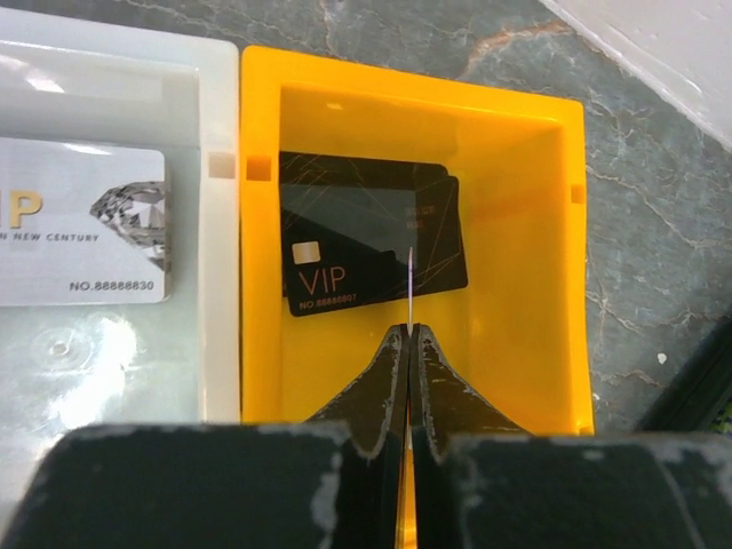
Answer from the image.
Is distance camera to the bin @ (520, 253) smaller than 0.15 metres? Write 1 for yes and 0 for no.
0

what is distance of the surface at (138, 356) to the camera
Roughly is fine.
0.20 metres

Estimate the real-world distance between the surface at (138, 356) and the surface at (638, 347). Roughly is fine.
0.26 metres

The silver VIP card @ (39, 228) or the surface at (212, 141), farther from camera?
the silver VIP card @ (39, 228)

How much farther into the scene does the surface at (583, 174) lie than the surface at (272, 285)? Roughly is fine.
0.03 metres

